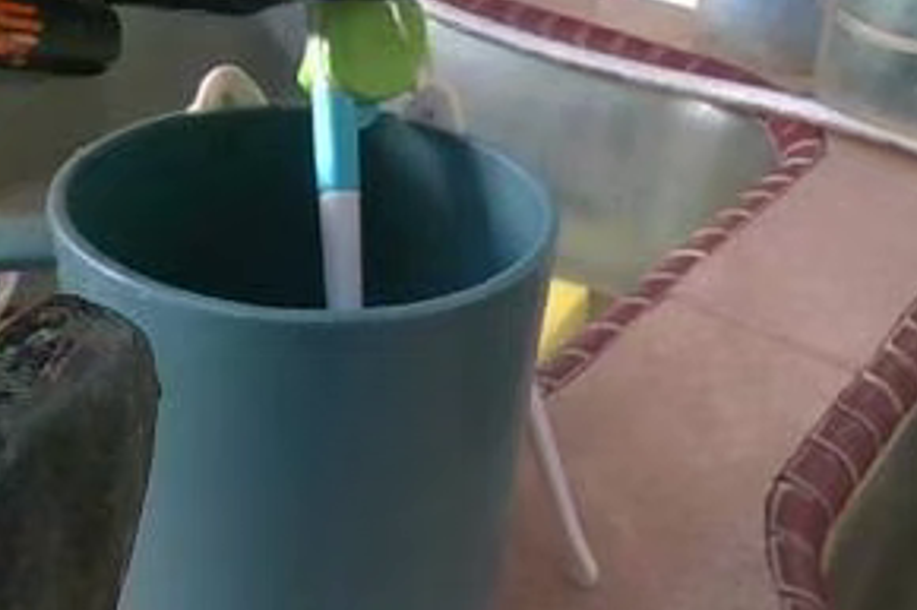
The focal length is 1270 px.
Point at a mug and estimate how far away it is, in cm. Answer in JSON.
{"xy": [301, 390], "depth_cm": 18.6}
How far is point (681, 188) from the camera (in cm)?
57.9
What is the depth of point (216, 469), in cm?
19.5
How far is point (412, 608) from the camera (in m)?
0.22
